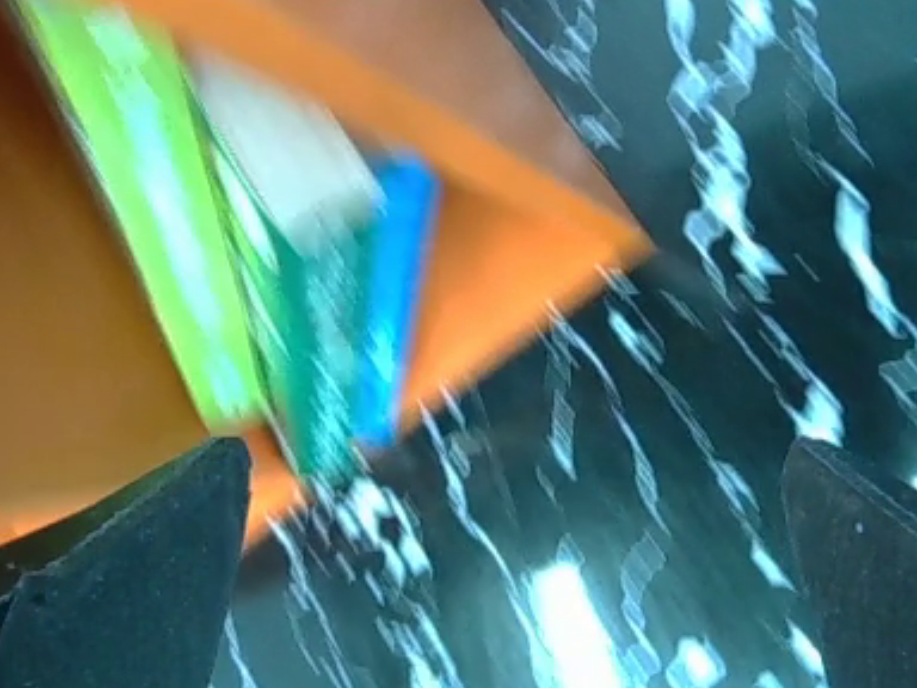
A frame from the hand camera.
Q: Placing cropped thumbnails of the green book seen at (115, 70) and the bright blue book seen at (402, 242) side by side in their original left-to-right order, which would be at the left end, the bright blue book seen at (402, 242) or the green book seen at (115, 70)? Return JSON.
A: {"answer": "the green book"}
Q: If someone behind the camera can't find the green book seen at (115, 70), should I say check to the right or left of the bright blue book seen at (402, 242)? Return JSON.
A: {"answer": "left"}
